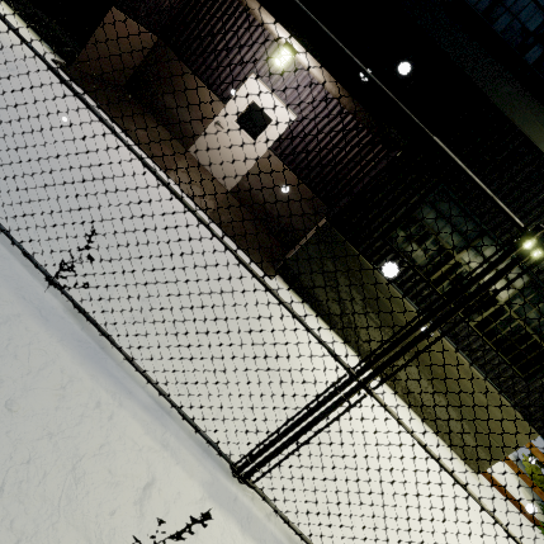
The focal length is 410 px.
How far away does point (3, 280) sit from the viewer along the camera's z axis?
3.24m

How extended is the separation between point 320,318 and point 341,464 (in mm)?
3735

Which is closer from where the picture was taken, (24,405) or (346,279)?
(24,405)

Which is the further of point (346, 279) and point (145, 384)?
point (346, 279)

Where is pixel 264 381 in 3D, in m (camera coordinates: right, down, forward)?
(-0.10, 1.35, 5.12)

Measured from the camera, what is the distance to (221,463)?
3.63m

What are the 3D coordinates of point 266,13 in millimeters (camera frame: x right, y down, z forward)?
(-98, -4646, 7056)

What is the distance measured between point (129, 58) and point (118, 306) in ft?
25.9

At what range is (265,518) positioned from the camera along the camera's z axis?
140 inches

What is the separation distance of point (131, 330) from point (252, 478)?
5.86 ft

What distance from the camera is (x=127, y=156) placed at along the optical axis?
7094mm

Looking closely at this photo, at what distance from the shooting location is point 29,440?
2570 millimetres

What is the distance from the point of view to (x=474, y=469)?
28.6 feet

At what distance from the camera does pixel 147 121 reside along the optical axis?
374 inches

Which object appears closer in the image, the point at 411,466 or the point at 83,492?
the point at 83,492

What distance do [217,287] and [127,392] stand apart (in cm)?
276

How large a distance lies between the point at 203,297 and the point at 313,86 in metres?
6.32

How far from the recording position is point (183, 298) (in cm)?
509

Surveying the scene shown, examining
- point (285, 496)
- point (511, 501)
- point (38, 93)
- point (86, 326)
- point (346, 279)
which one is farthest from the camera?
point (511, 501)

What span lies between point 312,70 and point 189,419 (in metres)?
7.49

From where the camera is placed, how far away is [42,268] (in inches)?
140

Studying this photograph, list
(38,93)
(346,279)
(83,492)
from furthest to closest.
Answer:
1. (346,279)
2. (38,93)
3. (83,492)

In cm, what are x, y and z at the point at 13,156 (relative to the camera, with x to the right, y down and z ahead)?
(-296, -133, 454)
